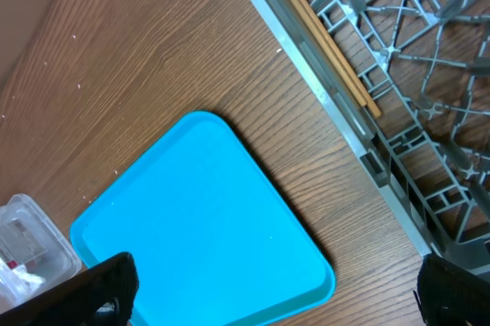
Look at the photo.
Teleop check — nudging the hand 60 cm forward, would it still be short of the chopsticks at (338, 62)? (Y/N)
N
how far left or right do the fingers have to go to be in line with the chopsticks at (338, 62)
Right by 6 cm
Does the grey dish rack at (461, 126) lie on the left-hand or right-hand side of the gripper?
Right
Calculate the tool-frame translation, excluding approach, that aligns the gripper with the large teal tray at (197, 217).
Left by 12 cm and down by 18 cm
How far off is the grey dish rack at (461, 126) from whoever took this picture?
28 cm
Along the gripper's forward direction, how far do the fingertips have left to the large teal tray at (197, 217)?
29 cm
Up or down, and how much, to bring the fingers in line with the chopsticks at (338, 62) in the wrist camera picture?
Up by 4 cm
